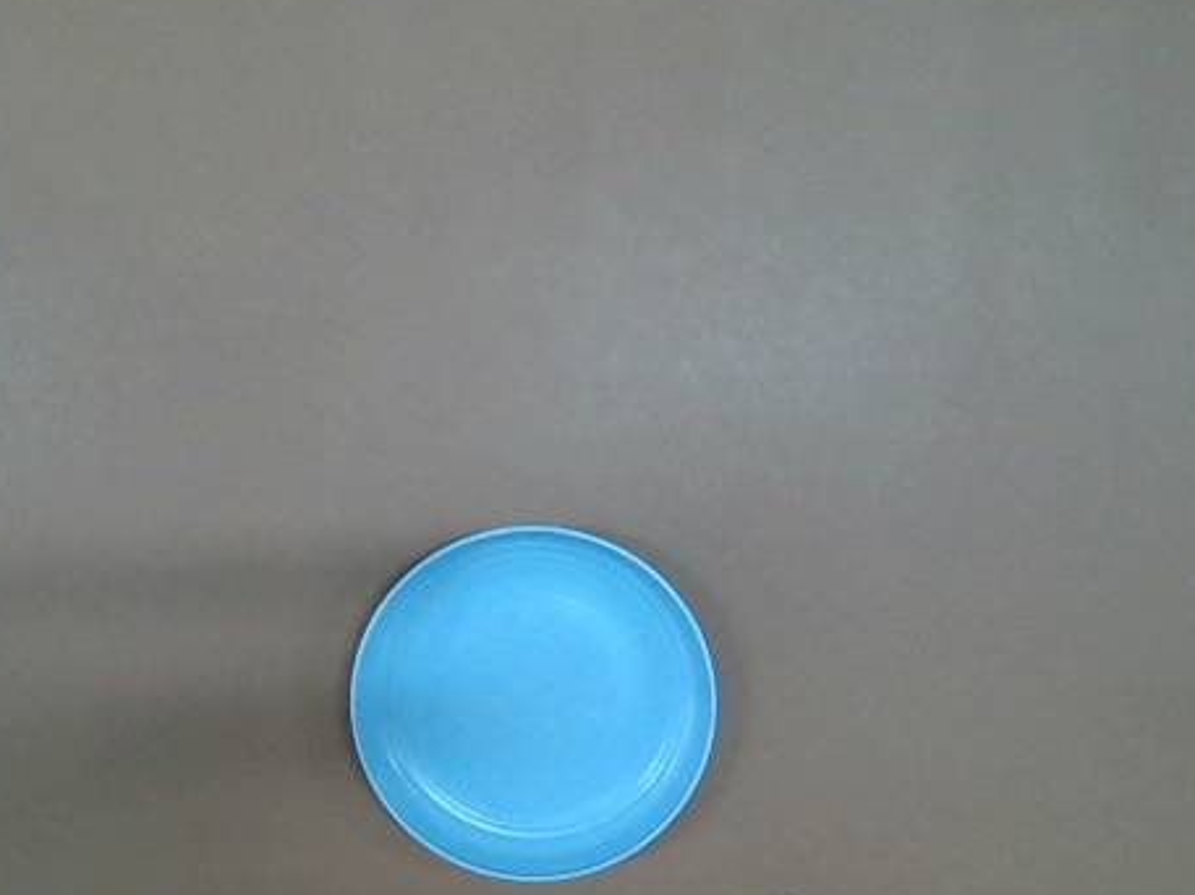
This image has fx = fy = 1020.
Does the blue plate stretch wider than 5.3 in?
yes
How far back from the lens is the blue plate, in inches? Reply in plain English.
About 22.1 in from the camera.
